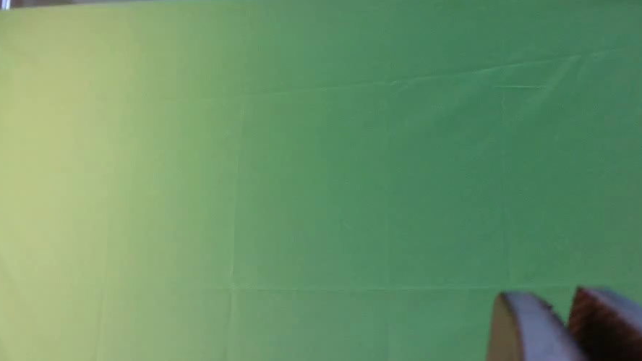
Input: Compute the depth of the spot at [466, 249] in camera coordinates.
Output: I'd estimate 60.2 cm.
Input: At what distance from the camera does the green cloth at [311, 184] appear?
Output: It's roughly 64.9 cm from the lens.
Input: depth from camera for the spot at [225, 236]
Output: I'd estimate 66.2 cm.
Input: how far is it the spot at [466, 249] to the green cloth at [311, 184]
Output: 16.2 cm or so.
Input: Depth to the spot at [567, 215], please.
Output: Roughly 58.5 cm.
